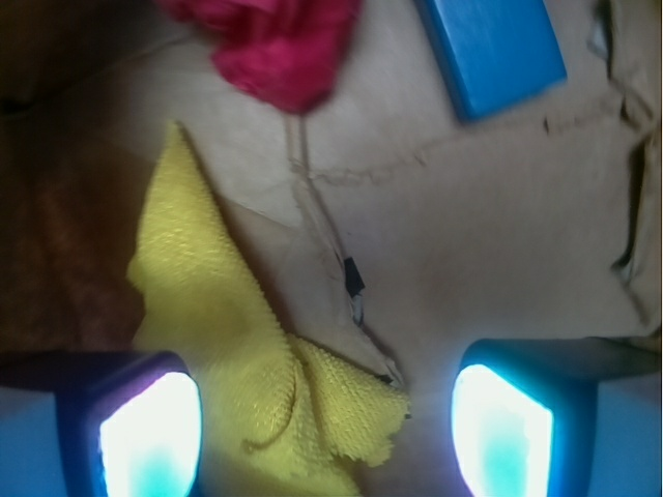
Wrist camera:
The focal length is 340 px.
Input: How far is the yellow cloth at <223, 342> from where the picture was taken?
Output: The range from the camera to the yellow cloth at <223, 342> is 107 millimetres.
Input: Is the surface at <227, 121> farther from the camera than the red cloth ball at <275, 47>? Return a boolean.
Output: true
Input: Need depth of the surface at <113, 241> from the camera.
Output: Measured from the camera, the surface at <113, 241> is 128 millimetres away.
Input: Estimate how far from the lens the blue block at <492, 47> is.
Output: The distance between the lens and the blue block at <492, 47> is 89 millimetres.
Input: what's the real distance the red cloth ball at <275, 47> to the blue block at <492, 47>
Output: The Euclidean distance from the red cloth ball at <275, 47> to the blue block at <492, 47> measures 60 millimetres.
Input: Next: the surface at <494, 54> or the surface at <491, 165>, which is closer to the camera?
Output: Comparing the surface at <494, 54> with the surface at <491, 165>, the nearer to the camera is the surface at <494, 54>.
